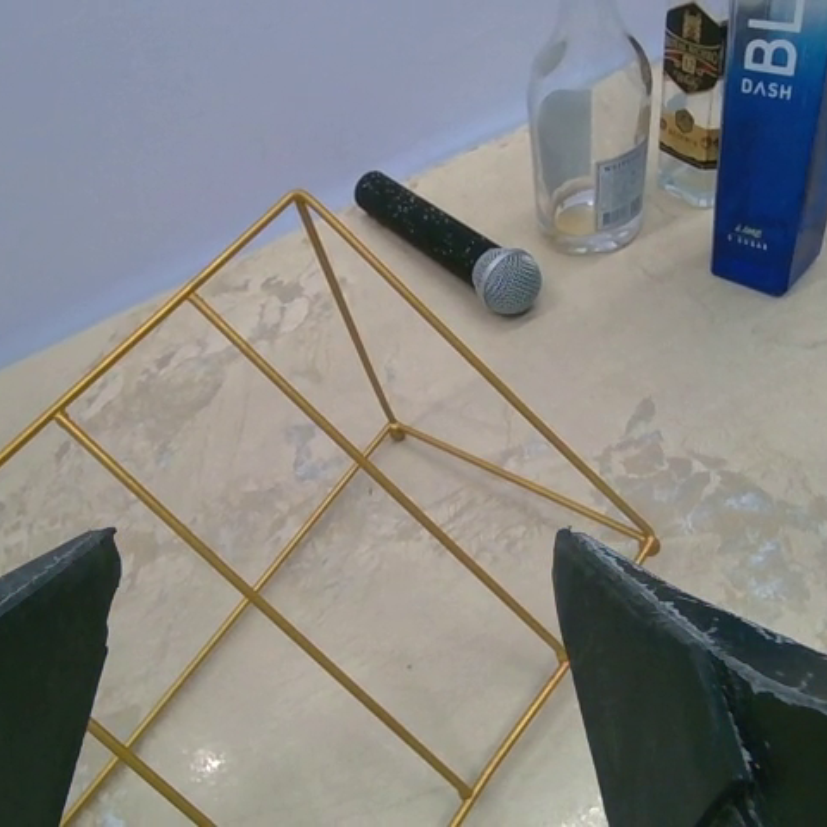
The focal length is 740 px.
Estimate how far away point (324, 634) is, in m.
0.45
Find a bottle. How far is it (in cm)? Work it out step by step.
Pixel: (590, 95)
Edges: (529, 127), (648, 127)
Span in pixels = 648 - 529 = 119 px
Actual span ~ 8.8 cm
Depth = focal length * actual span / span in pixels = 740 * 8.8 / 119 = 54.7 cm
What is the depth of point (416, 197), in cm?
66.6
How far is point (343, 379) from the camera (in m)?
0.59
